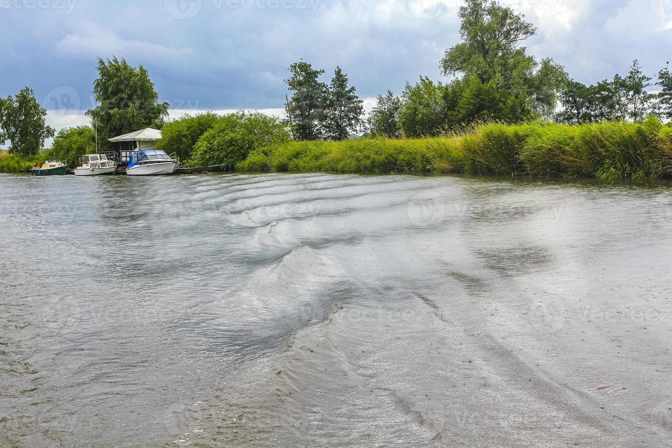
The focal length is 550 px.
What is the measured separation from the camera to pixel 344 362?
403 cm

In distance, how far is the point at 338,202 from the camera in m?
15.8

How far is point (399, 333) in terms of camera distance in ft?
15.0

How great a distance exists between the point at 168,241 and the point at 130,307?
4.32 metres

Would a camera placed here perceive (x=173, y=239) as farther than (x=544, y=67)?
No

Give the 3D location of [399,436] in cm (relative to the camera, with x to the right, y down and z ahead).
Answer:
(35, 116, 300)

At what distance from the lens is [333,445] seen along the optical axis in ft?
9.69

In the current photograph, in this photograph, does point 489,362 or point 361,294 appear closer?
point 489,362

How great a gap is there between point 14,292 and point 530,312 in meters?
5.63

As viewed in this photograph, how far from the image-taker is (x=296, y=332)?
15.5 feet

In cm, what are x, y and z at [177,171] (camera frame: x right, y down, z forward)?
(-1352, -446, 4666)

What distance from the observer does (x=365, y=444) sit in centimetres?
295

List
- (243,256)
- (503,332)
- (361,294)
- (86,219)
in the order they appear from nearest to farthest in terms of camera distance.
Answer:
(503,332), (361,294), (243,256), (86,219)

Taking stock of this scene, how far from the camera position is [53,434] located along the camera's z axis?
10.4ft

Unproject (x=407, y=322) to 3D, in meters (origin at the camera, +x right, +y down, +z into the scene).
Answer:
(0.63, 0.87, 4.84)

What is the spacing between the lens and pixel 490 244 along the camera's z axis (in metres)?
8.38

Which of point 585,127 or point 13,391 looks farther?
point 585,127

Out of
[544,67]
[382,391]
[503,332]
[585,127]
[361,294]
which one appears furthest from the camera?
[544,67]

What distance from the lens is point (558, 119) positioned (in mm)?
61594

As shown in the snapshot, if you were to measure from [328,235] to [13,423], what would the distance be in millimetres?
6863

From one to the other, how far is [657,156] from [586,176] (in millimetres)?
2639

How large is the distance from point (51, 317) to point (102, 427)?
8.49 feet

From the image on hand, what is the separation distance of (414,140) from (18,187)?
23.2 meters
